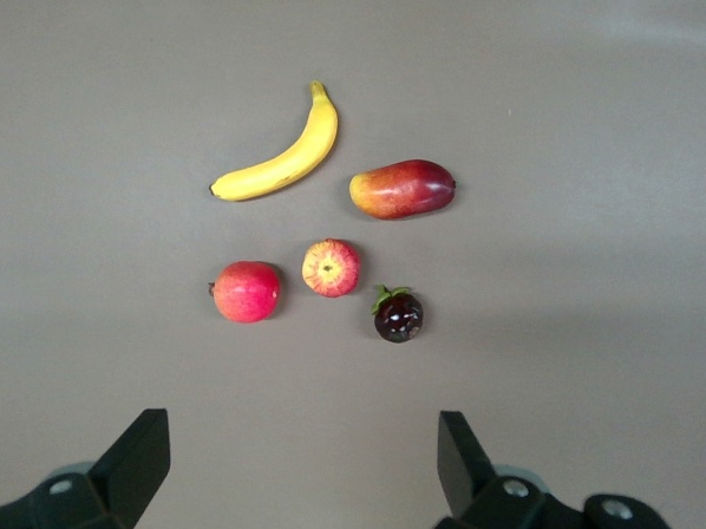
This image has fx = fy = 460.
The planar move that aligns the end effector with the banana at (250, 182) is 8.9 centimeters to the left and 12.3 centimeters up.
Relative to the end effector, the apple at (332, 259) falls on the right.
Looking down the gripper's axis, the fingertips are behind the banana by 40.7 centimeters.
Moving straight along its axis, the tool tip reaches the level of the apple at (332, 259) after 36.8 centimeters.
For the jaws to point directly at the apple at (332, 259), the camera frame direction is up.
